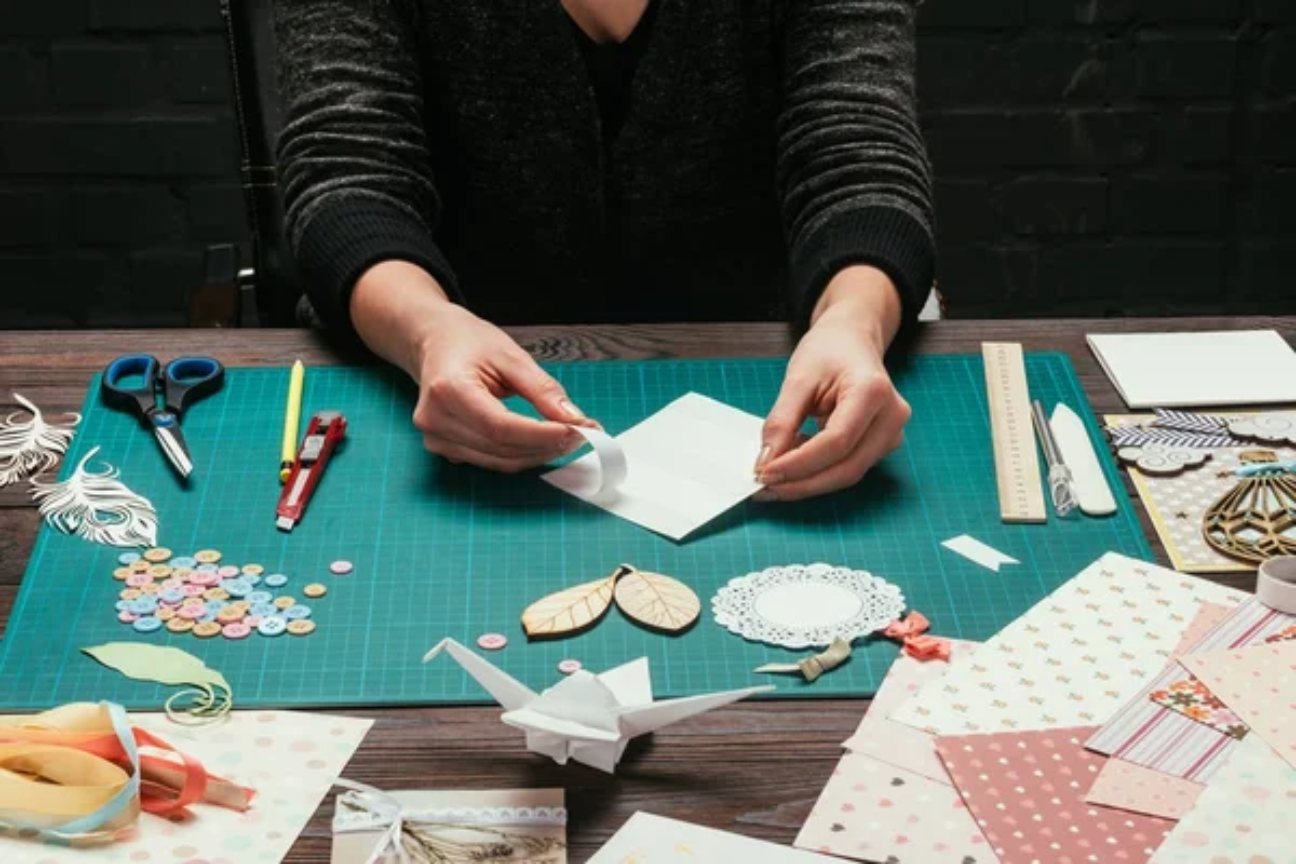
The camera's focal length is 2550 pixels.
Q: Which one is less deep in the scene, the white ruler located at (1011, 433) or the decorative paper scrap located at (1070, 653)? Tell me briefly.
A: The decorative paper scrap is closer.
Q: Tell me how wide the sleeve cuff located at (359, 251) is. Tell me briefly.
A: I'd put it at 0.09 meters.
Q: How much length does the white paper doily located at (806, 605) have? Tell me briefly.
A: Best guess, 0.10 meters.
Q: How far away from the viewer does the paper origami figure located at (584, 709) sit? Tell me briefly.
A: Maybe 1.20 meters.
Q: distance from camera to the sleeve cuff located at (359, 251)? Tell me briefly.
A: Estimated at 1.59 meters.
